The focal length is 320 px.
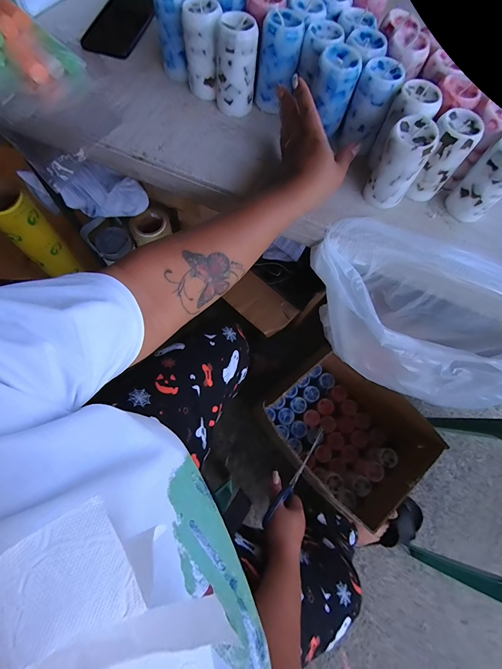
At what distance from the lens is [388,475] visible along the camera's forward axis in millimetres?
823

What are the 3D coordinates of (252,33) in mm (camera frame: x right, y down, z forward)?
(2, -363, 379)

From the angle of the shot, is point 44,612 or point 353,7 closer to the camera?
point 44,612

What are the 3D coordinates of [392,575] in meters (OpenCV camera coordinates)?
(0.417, 0.711, 0.931)

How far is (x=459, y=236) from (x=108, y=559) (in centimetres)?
47.9

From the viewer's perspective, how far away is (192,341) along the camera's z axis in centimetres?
55.9

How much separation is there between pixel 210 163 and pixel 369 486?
0.82m

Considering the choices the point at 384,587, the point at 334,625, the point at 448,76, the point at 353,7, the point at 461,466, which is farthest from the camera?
the point at 461,466

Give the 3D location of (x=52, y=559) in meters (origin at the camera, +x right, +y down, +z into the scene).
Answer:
(-0.065, 0.074, 0.104)

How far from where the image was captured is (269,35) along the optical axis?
38.4 cm

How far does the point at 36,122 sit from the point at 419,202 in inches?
21.03

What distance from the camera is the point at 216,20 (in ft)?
1.25

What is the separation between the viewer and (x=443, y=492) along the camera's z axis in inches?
39.94

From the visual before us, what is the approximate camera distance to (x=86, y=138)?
43.8 cm

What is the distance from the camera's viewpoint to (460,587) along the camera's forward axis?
2.961ft

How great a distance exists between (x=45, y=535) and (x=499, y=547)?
136.3 cm

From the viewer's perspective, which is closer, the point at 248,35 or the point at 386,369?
the point at 248,35

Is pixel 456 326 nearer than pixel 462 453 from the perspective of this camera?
Yes

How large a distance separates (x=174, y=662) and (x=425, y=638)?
1.14m

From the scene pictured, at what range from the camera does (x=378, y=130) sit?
407 millimetres

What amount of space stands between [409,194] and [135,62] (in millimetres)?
451

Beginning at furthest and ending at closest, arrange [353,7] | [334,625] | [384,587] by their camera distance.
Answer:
[384,587]
[334,625]
[353,7]

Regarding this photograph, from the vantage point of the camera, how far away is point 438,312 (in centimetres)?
45.6
